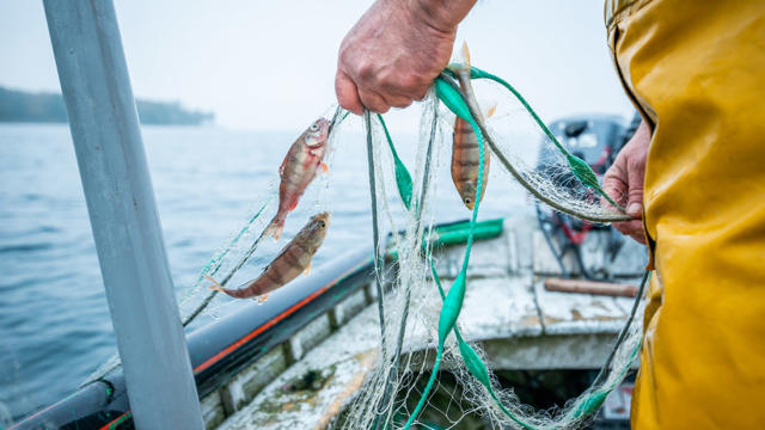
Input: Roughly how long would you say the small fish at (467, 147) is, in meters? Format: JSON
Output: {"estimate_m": 0.155}
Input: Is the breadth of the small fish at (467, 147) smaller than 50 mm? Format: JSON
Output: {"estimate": true}
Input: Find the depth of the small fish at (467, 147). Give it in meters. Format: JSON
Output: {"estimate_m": 0.458}
